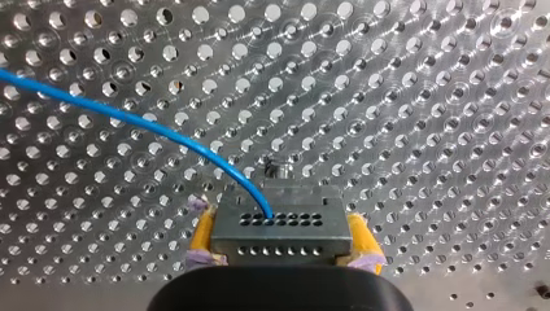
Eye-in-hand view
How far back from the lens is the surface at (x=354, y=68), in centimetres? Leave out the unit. 23.2
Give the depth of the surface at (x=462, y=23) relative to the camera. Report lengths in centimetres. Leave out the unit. 22.1
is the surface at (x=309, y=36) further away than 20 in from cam no
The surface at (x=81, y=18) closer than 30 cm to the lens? yes
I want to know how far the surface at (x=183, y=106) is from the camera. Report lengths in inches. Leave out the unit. 9.6
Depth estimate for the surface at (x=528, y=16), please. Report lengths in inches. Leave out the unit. 8.6
